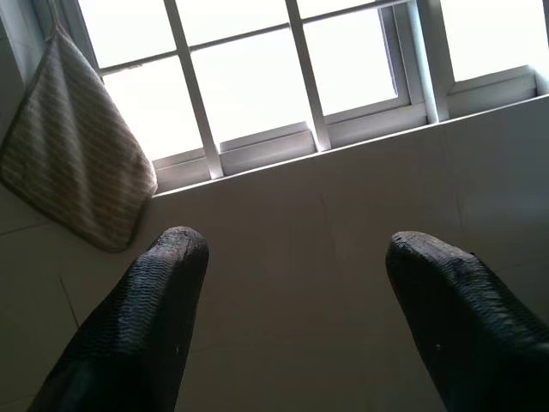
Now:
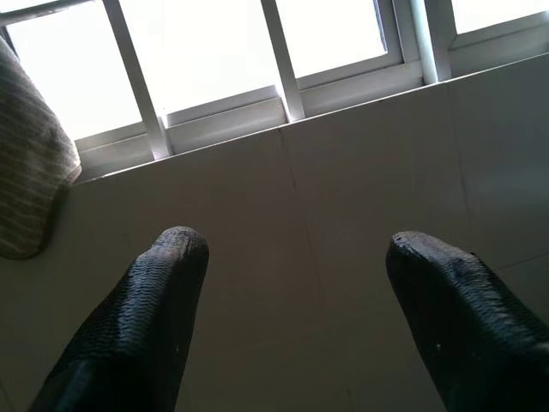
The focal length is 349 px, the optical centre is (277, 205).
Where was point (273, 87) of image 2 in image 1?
[304, 122]
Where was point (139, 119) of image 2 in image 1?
[200, 146]
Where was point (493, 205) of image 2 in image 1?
[483, 221]
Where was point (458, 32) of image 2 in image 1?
[456, 80]
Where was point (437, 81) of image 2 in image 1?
[438, 121]
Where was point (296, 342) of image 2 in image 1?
[319, 329]
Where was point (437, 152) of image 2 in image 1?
[436, 178]
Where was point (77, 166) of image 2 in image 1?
[155, 182]
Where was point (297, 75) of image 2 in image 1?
[325, 114]
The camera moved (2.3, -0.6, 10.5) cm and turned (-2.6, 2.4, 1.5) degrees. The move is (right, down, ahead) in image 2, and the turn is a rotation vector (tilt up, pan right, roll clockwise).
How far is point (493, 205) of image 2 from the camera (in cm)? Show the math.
In image 1: (483, 221)
Lens distortion: small
Corrected for the turn = (483, 221) rotated by (2.6, -2.4, -1.5) degrees = (464, 200)
Parallax in x = 464 − 493 = -29 px
Pixels from centre = 464 − 277 = 187 px
Depth = (focal length × move right − pixels from centre × move ahead) ÷ parallax = (349 × 2.3 − 187 × 10.5) ÷ (-29) = (802.7 − 1963.5) ÷ (-29) = -1160.8 ÷ (-29) = 40.0 cm
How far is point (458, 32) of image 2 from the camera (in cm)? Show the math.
In image 1: (456, 80)
Lens distortion: small
Corrected for the turn = (456, 80) rotated by (2.6, -2.4, -1.5) degrees = (437, 60)
Parallax in y = 60 − 32 = 28 px
Pixels from centre = 60 − 205 = -145 px
Depth = (focal length × move down − pixels from centre × move ahead) ÷ parallax = (349 × (-0.6) − (-145) × 10.5) ÷ 28 = (-209.4 − (-1522.5)) ÷ 28 = 1313.1 ÷ 28 = 46.9 cm
